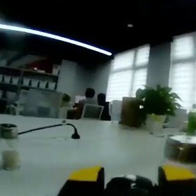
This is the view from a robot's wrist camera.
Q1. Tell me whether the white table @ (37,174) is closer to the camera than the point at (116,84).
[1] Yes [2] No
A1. [1] Yes

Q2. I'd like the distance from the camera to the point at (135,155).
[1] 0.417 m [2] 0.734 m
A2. [1] 0.417 m

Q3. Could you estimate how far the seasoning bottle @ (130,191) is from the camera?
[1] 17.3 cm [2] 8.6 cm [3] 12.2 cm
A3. [2] 8.6 cm

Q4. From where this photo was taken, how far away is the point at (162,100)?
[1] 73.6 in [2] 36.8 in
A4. [2] 36.8 in

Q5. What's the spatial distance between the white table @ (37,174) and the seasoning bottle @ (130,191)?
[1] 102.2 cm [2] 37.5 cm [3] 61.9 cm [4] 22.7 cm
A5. [4] 22.7 cm

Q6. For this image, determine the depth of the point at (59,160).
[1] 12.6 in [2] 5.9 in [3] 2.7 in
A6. [1] 12.6 in

